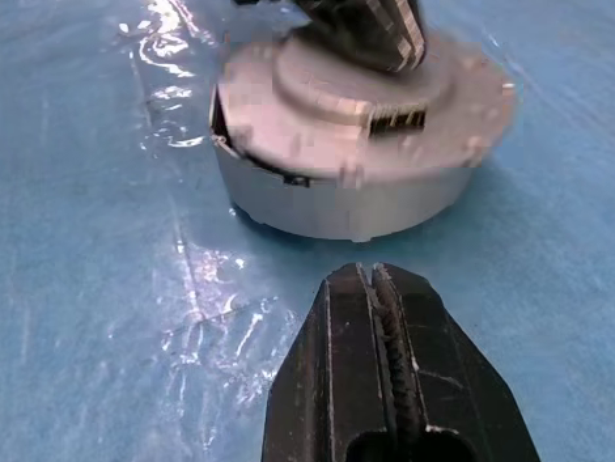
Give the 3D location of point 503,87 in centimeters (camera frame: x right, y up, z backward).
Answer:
(6.1, 4.5, -16.1)

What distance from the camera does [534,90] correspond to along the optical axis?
225 mm

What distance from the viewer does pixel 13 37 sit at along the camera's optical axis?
31.6 centimetres

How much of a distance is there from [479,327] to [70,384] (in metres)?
0.119

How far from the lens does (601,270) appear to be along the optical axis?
6.20 inches

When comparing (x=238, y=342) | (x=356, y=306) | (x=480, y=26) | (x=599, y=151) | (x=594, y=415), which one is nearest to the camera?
(x=356, y=306)

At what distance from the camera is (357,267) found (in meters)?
0.091

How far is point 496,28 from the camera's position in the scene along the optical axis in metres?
0.268

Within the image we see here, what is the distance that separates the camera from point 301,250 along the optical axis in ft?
0.569

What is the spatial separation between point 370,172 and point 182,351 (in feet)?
0.248

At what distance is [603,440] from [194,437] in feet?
0.335

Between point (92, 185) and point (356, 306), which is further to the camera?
point (92, 185)

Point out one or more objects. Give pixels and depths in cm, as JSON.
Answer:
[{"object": "lid", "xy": [360, 139], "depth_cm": 14.4}, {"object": "motor housing", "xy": [340, 196], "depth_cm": 14.2}]

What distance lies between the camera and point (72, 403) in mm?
144

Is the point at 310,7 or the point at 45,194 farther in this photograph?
the point at 45,194

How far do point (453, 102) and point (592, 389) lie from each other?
88mm

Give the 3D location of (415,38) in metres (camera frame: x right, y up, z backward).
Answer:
(0.029, 0.052, -0.139)

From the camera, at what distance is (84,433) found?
0.451ft
